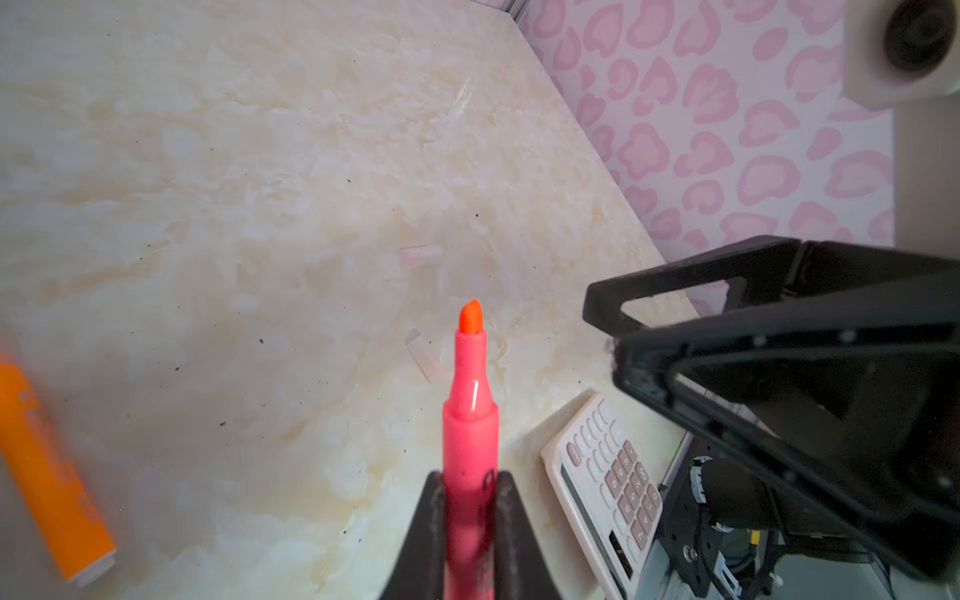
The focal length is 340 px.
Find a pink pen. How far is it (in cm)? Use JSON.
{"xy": [471, 413], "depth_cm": 8.2}
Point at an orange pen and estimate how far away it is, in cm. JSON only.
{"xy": [78, 540], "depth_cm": 14.2}
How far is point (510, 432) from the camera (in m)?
0.29
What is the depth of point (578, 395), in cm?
34.7
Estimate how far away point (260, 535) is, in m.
0.18
